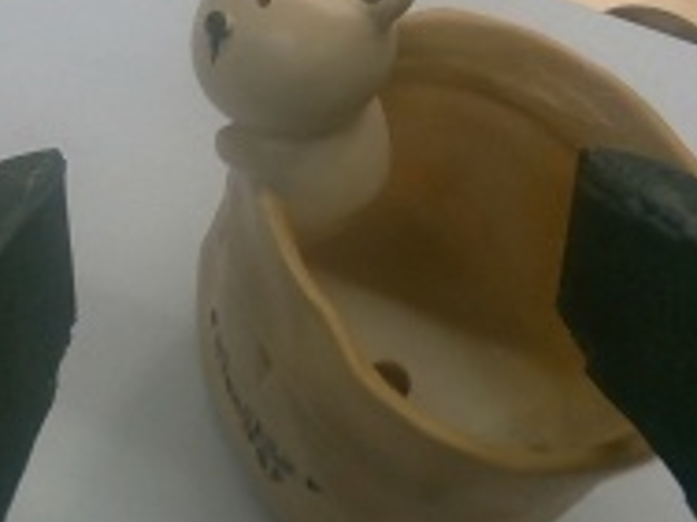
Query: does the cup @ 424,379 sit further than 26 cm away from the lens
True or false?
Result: False.
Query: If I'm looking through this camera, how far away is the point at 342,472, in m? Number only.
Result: 0.106
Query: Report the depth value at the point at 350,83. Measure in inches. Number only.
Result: 3.7
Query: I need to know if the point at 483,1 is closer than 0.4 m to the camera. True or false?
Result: True.
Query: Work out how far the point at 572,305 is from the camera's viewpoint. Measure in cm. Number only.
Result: 10.1
